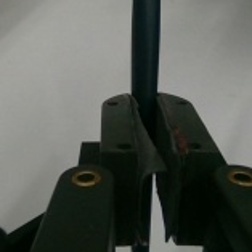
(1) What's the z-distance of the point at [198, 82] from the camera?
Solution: 223 mm.
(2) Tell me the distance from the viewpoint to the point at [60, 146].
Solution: 188 mm.
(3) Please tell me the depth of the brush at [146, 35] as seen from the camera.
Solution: 88 mm.
